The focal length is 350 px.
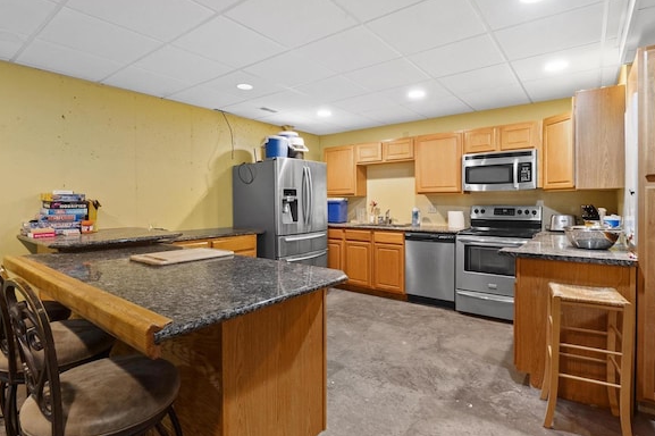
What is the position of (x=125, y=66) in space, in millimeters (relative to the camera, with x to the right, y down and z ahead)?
(-1660, -1247, 2854)

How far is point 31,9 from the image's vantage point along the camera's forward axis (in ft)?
6.64

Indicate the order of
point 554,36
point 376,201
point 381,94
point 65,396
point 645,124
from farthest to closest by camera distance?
point 376,201
point 381,94
point 554,36
point 645,124
point 65,396

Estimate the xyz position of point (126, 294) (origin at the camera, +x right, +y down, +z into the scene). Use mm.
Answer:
(-645, 245, 1130)

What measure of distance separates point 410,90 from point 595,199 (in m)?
2.28

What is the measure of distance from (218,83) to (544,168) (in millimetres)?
3380

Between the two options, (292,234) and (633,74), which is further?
(292,234)

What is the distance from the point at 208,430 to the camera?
3.95ft

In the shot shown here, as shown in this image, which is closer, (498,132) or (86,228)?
(86,228)

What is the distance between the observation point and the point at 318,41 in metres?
2.45

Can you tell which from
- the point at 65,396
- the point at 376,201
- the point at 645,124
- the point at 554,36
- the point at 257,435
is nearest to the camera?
the point at 65,396

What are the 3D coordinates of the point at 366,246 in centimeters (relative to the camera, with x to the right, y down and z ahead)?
(51, 38, 461)

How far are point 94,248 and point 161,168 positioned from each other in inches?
61.9

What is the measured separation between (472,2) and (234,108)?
2.90 meters

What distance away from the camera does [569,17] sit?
2.13 metres

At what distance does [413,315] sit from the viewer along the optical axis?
3801 mm

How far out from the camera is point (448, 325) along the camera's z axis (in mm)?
3479

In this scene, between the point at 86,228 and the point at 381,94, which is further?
the point at 381,94

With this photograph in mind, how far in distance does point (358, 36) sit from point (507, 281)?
2.71m

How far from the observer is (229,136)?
4.45 metres

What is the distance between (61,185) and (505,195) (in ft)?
15.2

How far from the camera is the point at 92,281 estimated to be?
132cm

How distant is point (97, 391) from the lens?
1.06 m
